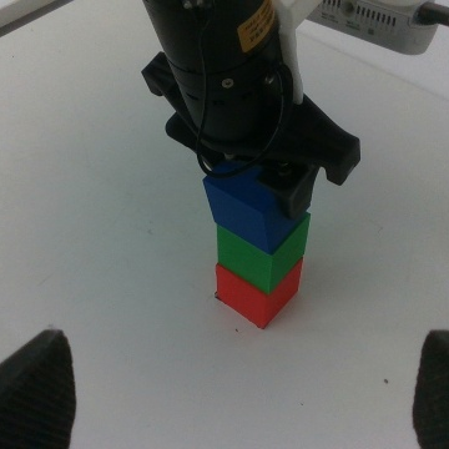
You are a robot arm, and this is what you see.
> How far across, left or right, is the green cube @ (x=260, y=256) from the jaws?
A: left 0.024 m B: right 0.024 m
B
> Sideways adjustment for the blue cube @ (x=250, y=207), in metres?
Right 0.014 m
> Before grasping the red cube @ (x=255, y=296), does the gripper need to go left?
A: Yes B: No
B
